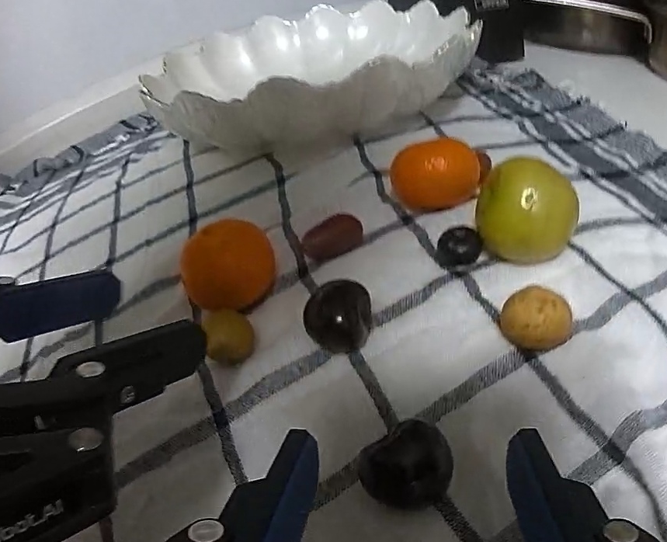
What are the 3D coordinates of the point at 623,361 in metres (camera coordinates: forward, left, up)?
(0.158, -0.111, -0.034)

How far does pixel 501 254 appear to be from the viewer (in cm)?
20.5

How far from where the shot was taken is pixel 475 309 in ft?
0.639

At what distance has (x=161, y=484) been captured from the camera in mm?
159

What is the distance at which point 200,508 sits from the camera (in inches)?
5.86

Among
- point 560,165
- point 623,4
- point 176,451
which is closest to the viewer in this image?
point 176,451

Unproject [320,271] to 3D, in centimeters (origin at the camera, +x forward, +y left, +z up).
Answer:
(23.3, 0.6, 0.0)

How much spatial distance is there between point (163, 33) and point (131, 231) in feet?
0.996

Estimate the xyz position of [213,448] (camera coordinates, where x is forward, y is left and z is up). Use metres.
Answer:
(0.167, 0.047, -0.065)

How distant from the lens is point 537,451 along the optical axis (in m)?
0.091

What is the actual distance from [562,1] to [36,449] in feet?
1.839

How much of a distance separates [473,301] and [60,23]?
51.9cm

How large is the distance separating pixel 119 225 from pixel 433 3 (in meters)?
0.354

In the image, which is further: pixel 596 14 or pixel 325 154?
pixel 596 14

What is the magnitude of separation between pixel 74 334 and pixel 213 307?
3.69 inches

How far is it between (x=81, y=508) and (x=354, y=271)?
17.0cm

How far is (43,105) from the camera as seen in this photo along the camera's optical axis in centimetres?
46.0

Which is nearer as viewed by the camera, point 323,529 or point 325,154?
point 323,529

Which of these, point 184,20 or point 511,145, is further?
point 184,20

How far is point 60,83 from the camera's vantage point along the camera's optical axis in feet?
1.497

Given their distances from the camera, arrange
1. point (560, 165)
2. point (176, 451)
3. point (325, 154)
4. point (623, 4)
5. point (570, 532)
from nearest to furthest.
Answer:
point (570, 532), point (176, 451), point (560, 165), point (325, 154), point (623, 4)

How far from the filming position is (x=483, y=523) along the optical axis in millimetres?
126

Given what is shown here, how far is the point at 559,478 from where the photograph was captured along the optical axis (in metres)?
0.081
